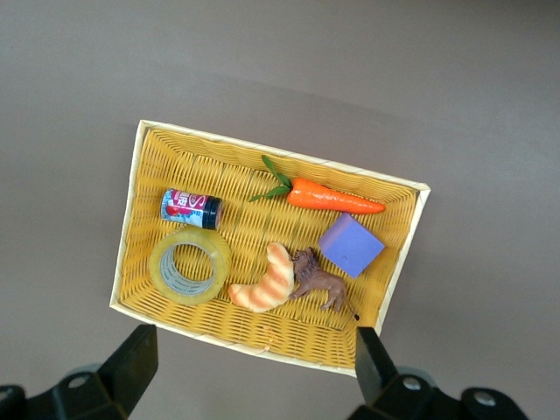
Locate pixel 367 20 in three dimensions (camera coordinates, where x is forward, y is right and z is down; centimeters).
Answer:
(46.6, 11.8, -26.5)

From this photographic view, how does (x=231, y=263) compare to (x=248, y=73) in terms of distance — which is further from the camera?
(x=231, y=263)

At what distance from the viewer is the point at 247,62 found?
1.585ft

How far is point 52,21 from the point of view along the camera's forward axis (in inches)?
19.19

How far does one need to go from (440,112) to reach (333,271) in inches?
10.92

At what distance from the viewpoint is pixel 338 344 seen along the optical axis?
513mm

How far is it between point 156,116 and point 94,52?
0.127 meters

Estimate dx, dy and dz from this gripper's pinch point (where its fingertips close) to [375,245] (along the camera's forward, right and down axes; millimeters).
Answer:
(287, 136, -14)

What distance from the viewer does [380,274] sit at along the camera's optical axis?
482mm

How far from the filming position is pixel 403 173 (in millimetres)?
497

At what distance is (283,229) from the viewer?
1.696ft

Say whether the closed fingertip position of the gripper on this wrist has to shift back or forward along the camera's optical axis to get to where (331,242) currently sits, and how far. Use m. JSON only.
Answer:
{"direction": "forward", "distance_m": 0.295}

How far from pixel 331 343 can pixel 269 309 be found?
0.355 feet

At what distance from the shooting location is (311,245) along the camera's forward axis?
0.518 meters

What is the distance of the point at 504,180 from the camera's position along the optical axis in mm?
492

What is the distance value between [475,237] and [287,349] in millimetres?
327

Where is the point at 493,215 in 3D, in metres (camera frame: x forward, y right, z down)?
(0.501, 0.314, 0.006)

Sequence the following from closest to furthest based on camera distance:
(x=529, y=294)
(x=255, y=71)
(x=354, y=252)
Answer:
(x=354, y=252)
(x=255, y=71)
(x=529, y=294)

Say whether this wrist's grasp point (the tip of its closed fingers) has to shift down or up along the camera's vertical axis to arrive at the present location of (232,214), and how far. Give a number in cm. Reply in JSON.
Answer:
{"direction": "up", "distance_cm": 5.5}

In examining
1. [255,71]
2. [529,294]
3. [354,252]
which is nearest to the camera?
[354,252]

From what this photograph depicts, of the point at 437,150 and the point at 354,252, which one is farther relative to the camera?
the point at 437,150

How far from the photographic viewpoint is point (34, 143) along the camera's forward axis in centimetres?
51.7

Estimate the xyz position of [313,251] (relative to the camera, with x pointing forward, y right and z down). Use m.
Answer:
(0.505, 0.047, 0.060)

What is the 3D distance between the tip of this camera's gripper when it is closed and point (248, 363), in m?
0.445

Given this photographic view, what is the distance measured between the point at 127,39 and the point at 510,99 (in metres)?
0.555

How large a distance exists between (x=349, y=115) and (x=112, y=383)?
450 millimetres
